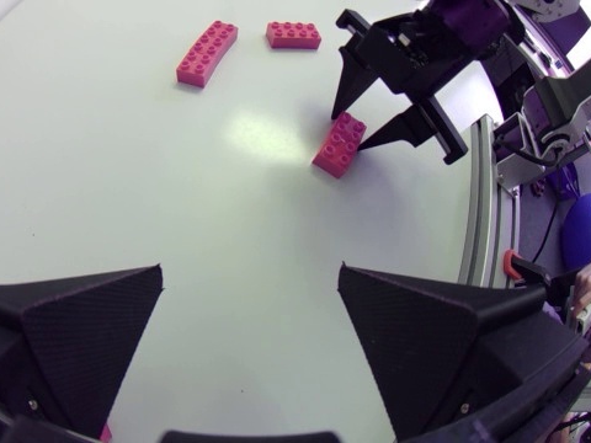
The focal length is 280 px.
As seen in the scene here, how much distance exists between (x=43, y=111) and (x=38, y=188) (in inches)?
3.91

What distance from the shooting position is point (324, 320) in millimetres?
231

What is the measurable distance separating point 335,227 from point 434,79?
0.153 metres

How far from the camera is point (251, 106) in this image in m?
0.262

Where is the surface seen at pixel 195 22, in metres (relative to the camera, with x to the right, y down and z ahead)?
(-0.119, -0.255, 0.276)

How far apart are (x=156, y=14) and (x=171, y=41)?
0.074 metres

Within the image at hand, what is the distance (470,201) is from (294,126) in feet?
0.804

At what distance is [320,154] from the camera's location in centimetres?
24.8

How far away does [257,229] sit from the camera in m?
0.235

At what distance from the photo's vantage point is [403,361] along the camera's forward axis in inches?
2.86

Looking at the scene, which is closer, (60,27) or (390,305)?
(390,305)

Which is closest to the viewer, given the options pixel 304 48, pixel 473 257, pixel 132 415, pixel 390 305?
pixel 390 305

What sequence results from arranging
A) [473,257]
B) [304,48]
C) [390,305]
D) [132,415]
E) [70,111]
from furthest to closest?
1. [304,48]
2. [473,257]
3. [70,111]
4. [132,415]
5. [390,305]

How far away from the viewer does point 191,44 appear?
26.5 centimetres

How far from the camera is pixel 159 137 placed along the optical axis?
0.229m

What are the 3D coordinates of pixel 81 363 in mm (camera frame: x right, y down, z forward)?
(-52, 38, 49)

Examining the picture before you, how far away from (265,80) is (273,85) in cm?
1.1

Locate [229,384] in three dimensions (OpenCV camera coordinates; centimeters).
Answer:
(-4.8, 13.5, 19.8)

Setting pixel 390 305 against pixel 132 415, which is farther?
pixel 132 415

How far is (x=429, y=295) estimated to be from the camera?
65mm

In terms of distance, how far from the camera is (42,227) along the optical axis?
0.583 ft

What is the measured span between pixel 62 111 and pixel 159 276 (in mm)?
260

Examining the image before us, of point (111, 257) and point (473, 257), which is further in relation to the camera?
point (473, 257)
